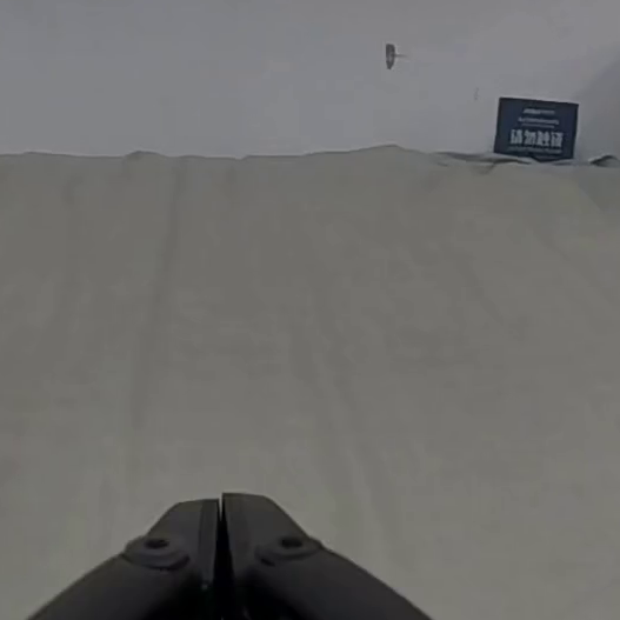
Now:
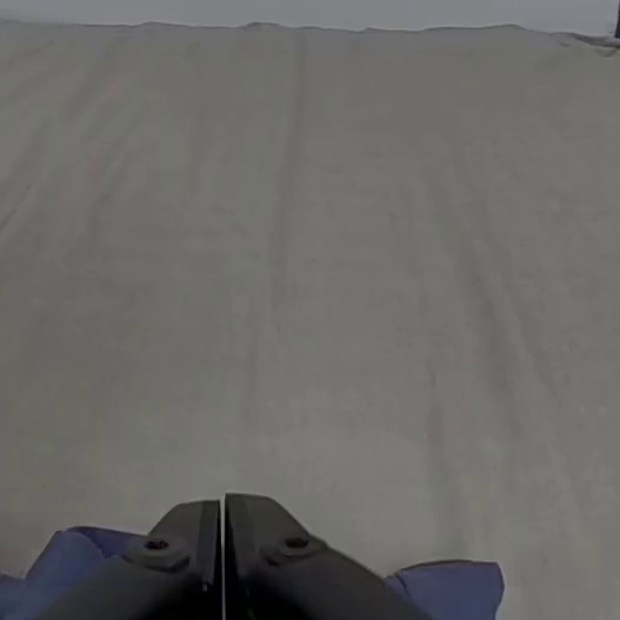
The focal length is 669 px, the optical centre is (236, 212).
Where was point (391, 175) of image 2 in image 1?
[254, 329]
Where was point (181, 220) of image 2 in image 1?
[43, 387]
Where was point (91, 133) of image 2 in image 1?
out of view
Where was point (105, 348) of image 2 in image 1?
out of view
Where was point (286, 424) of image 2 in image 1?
hidden
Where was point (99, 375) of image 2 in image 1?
out of view
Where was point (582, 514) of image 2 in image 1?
out of view
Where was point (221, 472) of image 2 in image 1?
out of view
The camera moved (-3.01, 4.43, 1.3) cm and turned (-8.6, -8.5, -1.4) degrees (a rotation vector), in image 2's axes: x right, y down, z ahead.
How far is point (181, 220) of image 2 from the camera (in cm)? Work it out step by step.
Match in image 1: (43, 387)
Lens distortion: too large to triangulate
Depth by eye ≈ 45.1 cm
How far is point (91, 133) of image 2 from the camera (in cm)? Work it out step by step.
Match in image 1: out of view, so can't triangulate
Depth by eye ≈ 58.6 cm
